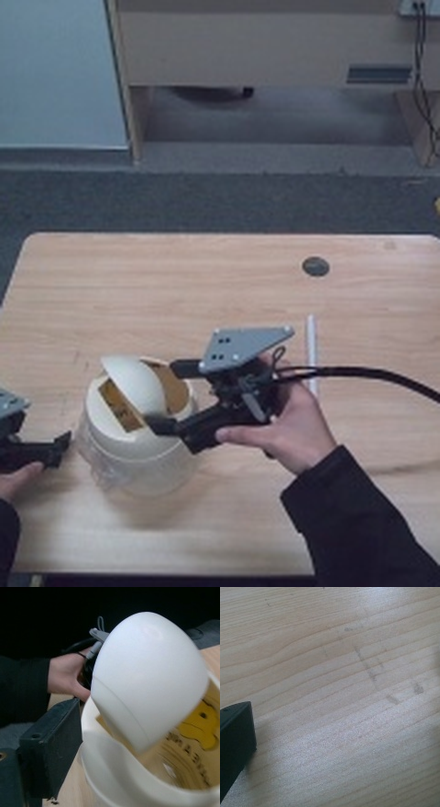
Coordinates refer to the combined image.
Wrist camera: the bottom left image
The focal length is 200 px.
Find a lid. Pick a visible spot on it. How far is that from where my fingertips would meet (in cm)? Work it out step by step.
Where the fingertips would meet: at (150, 708), depth ≈ 11.2 cm
Lid: at (148, 673), depth ≈ 10.9 cm
Ahead = object depth − fingertip depth = 10.9 − 11.2 = -0.3 cm
Right of the fingertips ≈ -0.2 cm
Down from the fingertips ≈ -1.9 cm
Straight-line distance = √(ahead² + right² + down²) = √((-0.3)² + (-0.2)² + (-1.9)²) = 1.9 cm
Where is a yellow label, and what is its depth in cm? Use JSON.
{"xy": [201, 724], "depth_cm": 20.8}
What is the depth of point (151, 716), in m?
0.110
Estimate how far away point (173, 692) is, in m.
0.114
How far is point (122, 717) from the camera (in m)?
0.108
